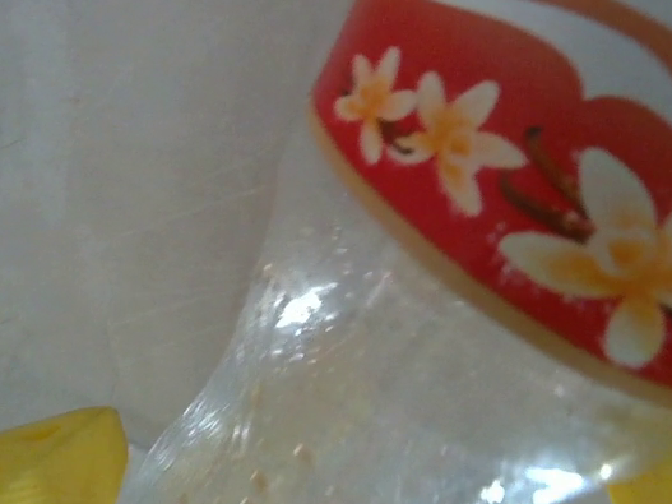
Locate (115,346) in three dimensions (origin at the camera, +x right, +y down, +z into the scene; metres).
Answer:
(-0.062, 0.027, 0.143)

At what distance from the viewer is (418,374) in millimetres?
123

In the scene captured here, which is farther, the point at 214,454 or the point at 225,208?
the point at 214,454

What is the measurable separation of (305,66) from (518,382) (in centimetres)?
8.4

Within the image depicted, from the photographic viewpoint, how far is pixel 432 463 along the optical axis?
13.1cm

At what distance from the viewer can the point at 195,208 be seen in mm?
116

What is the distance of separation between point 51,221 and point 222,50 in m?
0.07

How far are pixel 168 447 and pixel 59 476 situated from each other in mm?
86

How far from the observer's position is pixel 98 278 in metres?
0.13

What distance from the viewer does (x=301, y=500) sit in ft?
0.48

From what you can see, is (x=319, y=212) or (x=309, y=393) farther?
(x=309, y=393)

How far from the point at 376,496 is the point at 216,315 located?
68 millimetres

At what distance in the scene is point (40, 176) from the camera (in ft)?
0.40

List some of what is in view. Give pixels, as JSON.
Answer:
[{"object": "red flowered label", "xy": [522, 189]}]

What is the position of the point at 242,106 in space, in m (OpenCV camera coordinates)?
(-0.019, -0.030, 0.102)

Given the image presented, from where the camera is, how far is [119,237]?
0.411 feet

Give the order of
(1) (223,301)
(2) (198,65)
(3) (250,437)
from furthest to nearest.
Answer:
(3) (250,437)
(1) (223,301)
(2) (198,65)

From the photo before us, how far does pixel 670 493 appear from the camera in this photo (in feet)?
0.24
